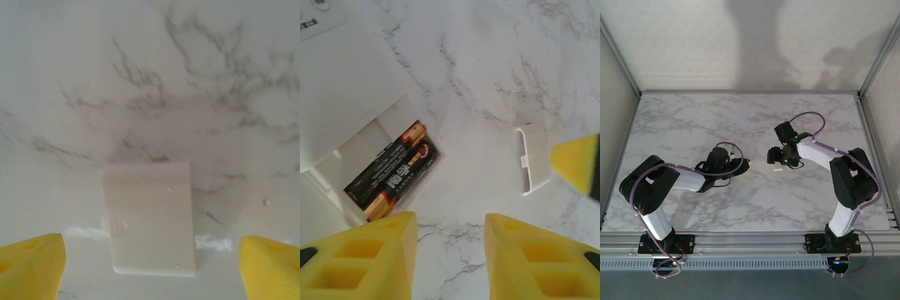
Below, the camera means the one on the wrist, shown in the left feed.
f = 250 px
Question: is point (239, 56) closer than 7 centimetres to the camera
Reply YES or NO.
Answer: NO.

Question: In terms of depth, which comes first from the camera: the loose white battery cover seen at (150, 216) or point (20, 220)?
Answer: The loose white battery cover seen at (150, 216).

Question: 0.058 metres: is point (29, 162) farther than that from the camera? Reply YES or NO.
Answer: YES.

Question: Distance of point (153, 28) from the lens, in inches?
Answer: Approximately 4.0 inches.

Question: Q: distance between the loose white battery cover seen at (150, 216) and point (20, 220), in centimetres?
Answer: Approximately 7.6 centimetres.

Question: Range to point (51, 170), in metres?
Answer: Approximately 0.123 metres.

